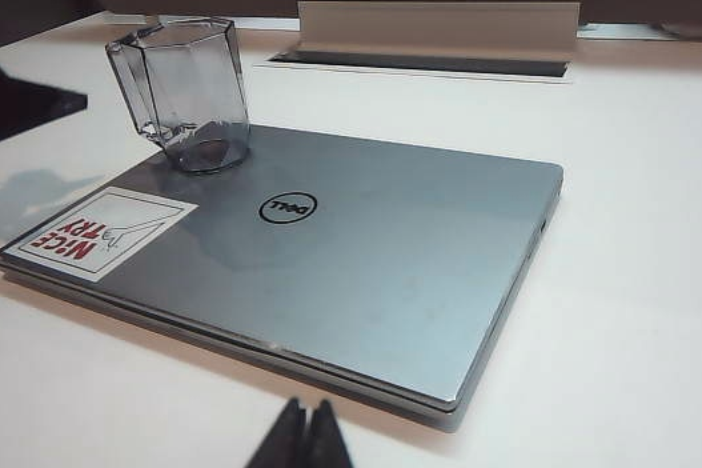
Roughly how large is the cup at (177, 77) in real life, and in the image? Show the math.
True span ≈ 11.7 cm
Edge pixels: (167, 22), (195, 172)
Apparent span = √((195 - 167)² + (172 - 22)²) = 153 px
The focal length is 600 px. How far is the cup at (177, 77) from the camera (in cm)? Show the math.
Distance = focal length × true span / apparent span = 600 × 11.7 / 153 = 45.9 cm
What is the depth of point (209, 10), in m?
0.937
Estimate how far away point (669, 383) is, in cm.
28.1
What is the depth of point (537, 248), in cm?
38.0
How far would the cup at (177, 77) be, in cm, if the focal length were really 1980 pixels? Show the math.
Distance = focal length × true span / apparent span = 1980 × 11.7 / 153 = 151.4 cm
